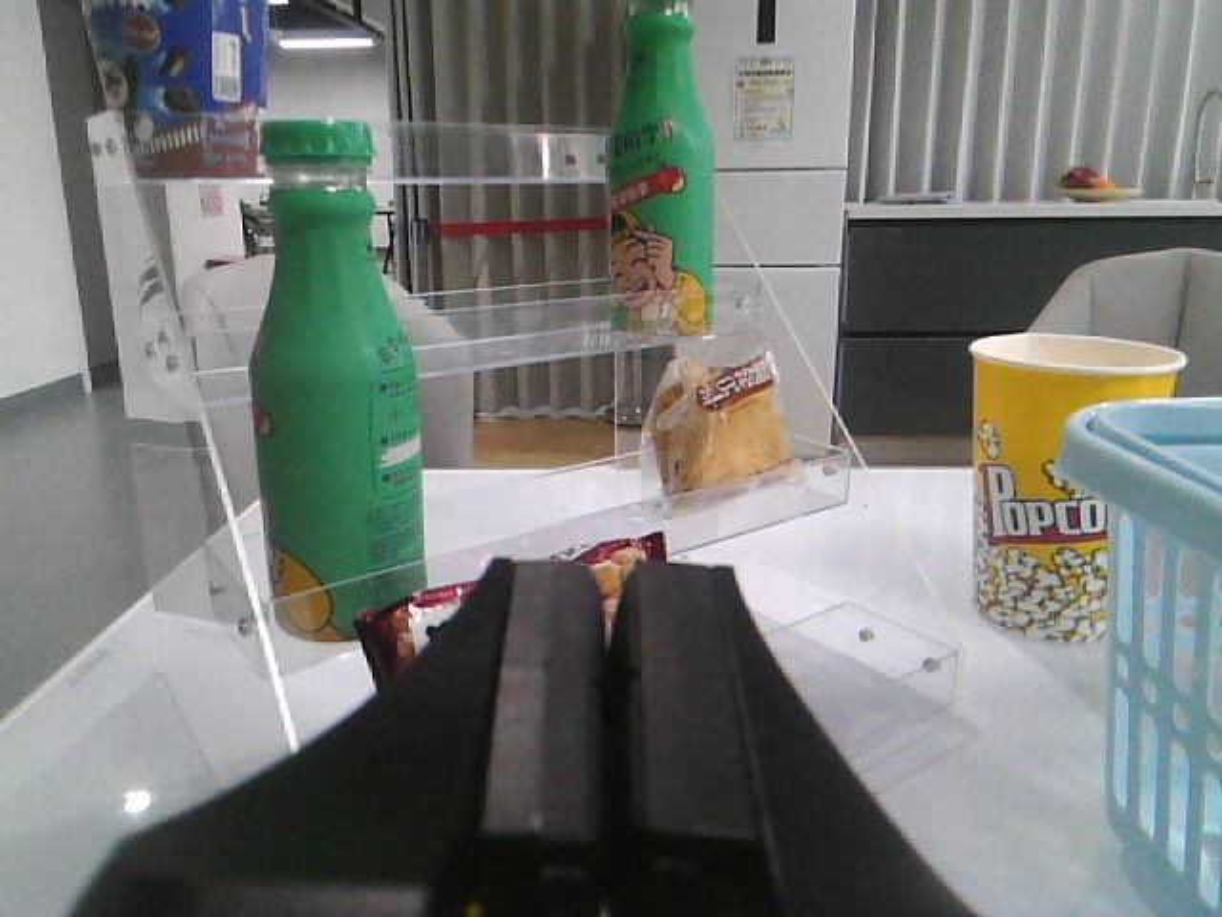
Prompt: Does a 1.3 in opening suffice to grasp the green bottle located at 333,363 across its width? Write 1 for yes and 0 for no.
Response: 0

